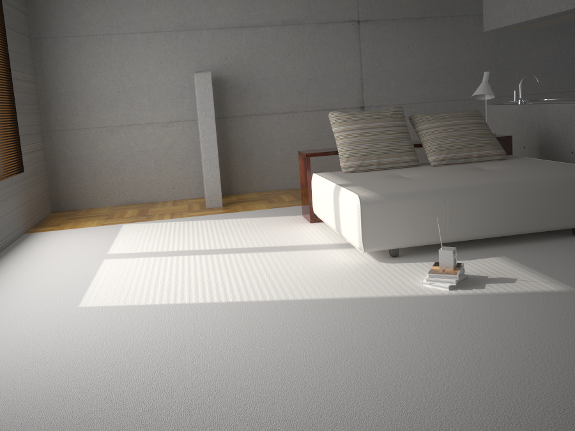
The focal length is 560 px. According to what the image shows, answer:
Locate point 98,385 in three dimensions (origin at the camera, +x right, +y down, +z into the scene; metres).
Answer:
(-0.88, 0.79, 2.67)

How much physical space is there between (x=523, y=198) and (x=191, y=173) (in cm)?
471

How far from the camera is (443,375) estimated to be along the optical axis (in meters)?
2.55

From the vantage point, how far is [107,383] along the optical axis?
2688mm

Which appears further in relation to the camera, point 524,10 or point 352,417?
point 524,10

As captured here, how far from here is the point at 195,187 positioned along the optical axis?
25.9 ft

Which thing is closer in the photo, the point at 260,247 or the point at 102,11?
the point at 260,247

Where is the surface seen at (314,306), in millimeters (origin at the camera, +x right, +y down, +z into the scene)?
(164, 551, 3478)

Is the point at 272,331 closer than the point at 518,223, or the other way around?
the point at 272,331

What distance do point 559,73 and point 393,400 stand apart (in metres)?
7.78

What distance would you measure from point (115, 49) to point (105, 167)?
1599 millimetres

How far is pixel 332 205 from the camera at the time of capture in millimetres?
4894

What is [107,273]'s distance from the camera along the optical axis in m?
4.49

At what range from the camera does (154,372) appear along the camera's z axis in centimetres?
277

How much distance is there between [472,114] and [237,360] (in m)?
4.07

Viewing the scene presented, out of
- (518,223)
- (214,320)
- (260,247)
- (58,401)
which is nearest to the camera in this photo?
(58,401)

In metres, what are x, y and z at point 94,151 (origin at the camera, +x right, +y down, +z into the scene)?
(-2.62, -0.88, 7.58)

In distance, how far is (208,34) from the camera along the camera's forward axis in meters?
7.55

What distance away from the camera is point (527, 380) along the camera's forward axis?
8.10ft

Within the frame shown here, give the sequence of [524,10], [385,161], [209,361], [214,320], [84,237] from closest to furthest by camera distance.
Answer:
[209,361] → [214,320] → [385,161] → [84,237] → [524,10]

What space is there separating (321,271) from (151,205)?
406 centimetres

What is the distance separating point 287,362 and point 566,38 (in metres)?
7.86

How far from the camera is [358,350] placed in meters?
2.86
